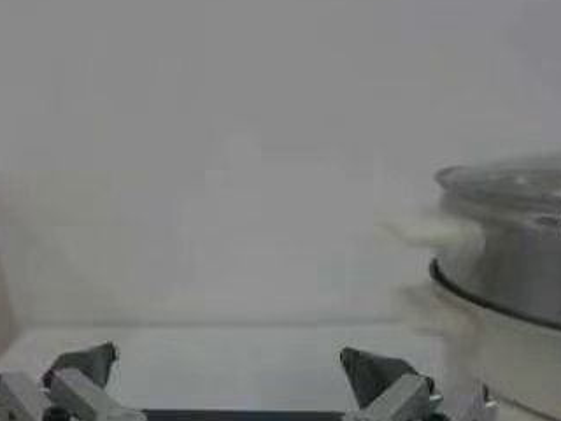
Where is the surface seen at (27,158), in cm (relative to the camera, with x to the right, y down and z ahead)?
(-32.6, -6.7, 70.6)

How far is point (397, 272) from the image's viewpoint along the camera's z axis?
74.1 cm

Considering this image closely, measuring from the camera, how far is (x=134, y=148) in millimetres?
708

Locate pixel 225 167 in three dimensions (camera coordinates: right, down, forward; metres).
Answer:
(-0.071, -0.053, 0.715)

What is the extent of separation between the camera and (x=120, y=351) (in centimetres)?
64.7

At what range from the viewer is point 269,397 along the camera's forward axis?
55.6 centimetres

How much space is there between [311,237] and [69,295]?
0.33 metres

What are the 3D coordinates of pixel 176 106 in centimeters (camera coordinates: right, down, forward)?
(-13.0, -12.8, 70.1)

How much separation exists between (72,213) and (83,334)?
155mm

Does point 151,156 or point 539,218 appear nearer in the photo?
point 539,218

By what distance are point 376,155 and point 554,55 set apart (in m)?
0.23

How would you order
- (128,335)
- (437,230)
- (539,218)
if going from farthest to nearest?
1. (128,335)
2. (437,230)
3. (539,218)

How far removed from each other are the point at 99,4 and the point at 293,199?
336 millimetres

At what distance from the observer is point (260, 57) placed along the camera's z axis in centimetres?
69.5

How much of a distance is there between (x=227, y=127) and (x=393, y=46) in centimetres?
21.6

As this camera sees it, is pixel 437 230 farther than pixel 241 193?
No

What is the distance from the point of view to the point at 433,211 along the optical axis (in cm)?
41.8

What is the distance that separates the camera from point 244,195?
72.1 centimetres

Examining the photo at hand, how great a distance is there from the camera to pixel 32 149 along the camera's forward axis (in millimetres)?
705

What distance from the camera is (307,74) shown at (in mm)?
700

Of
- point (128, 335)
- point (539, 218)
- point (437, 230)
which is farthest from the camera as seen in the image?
point (128, 335)

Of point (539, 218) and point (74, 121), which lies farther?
point (74, 121)

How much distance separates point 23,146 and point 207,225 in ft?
0.84
